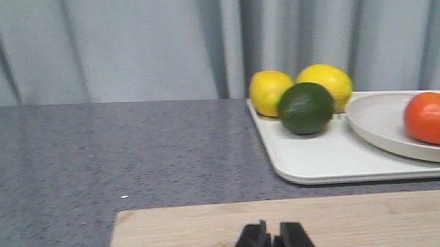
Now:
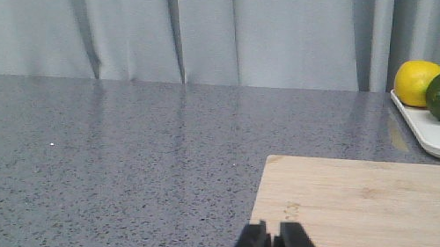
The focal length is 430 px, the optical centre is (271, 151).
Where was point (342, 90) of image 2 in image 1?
[201, 99]
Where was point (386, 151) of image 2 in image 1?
[244, 179]
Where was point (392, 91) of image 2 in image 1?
[249, 101]
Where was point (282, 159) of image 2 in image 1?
[133, 215]
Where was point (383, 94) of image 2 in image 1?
[242, 101]
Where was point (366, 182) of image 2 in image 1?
[220, 234]
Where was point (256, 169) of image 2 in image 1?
[108, 225]
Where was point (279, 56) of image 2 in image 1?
[129, 68]
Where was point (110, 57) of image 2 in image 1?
out of view
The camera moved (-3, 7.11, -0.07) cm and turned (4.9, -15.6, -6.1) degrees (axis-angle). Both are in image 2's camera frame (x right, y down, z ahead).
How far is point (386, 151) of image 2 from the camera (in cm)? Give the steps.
Same point in image 1: (244, 179)
Lens distortion: small
Without the rotation = (244, 179) rotated by (-4.9, 15.6, 6.1) degrees = (358, 221)
Parallax in y = 221 - 151 = 70 px
Pixels from centre = 221 - 151 = 70 px
Depth = (focal length · move down - pixels from centre · move ahead) / parallax = (430 · 7.11 - 70 · (-0.07)) / 70 = (3057.3 - (-4.9)) / 70 = 3062.2 / 70 = 43.7 cm
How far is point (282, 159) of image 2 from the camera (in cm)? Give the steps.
Same point in image 1: (133, 215)
Lens distortion: small
Without the rotation = (133, 215) rotated by (-4.9, 15.6, 6.1) degrees = (246, 241)
Parallax in y = 241 - 159 = 82 px
Pixels from centre = 241 - 151 = 90 px
Depth = (focal length · move down - pixels from centre · move ahead) / parallax = (430 · 7.11 - 90 · (-0.07)) / 82 = (3057.3 - (-6.3)) / 82 = 3063.6 / 82 = 37.4 cm
